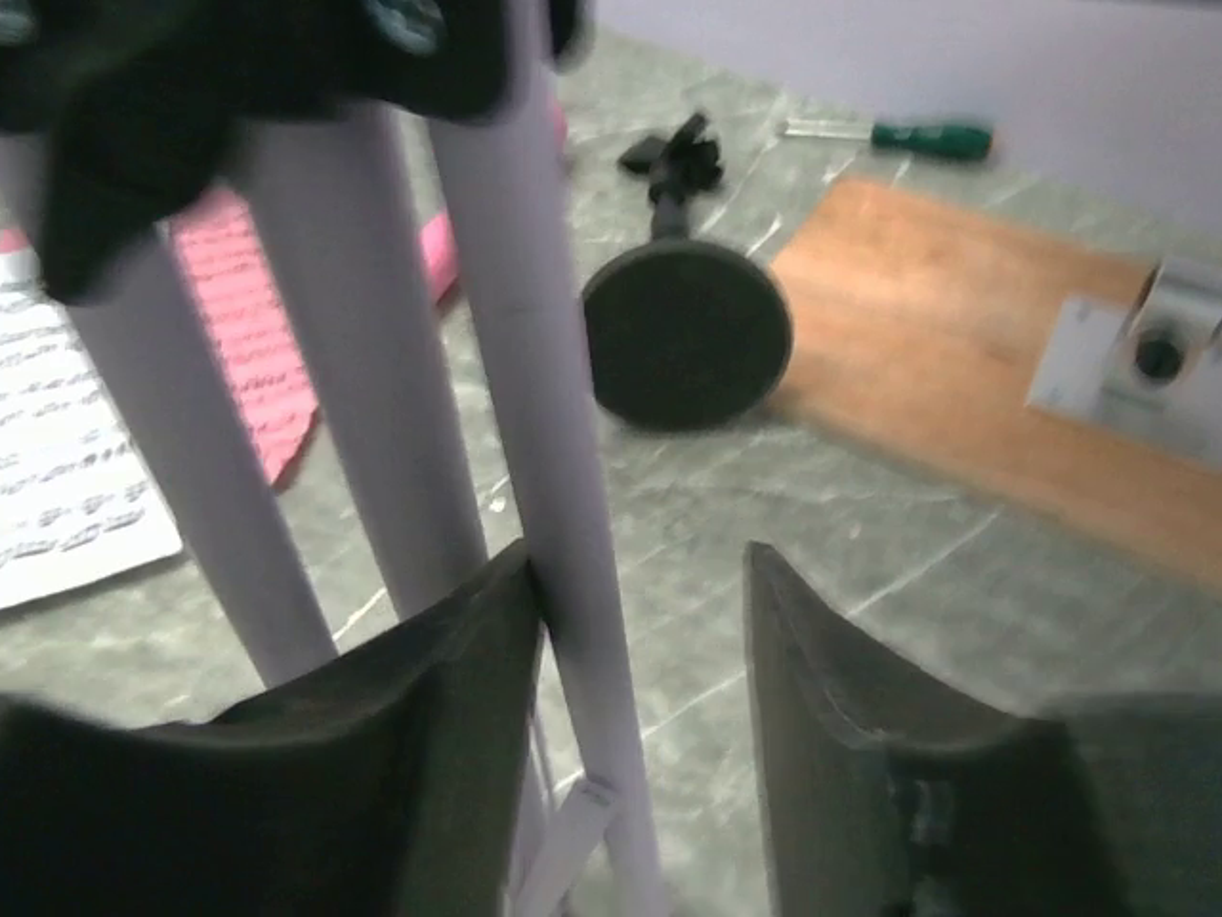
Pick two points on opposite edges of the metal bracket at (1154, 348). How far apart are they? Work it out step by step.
Physical size ≈ 9.0 cm
Edge pixels: (1124, 436), (1185, 263)
Apparent size = √((1185 - 1124)² + (436 - 263)²) = 183 px
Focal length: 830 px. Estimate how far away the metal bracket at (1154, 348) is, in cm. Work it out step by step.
Distance = focal length · physical size / apparent size = 830 · 9.0 / 183 = 40.8 cm
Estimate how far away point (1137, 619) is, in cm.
37.6
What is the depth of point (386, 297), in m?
0.102
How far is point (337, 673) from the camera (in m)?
0.087
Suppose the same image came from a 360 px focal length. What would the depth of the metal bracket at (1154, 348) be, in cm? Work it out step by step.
Distance = focal length · physical size / apparent size = 360 · 9.0 / 183 = 17.7 cm
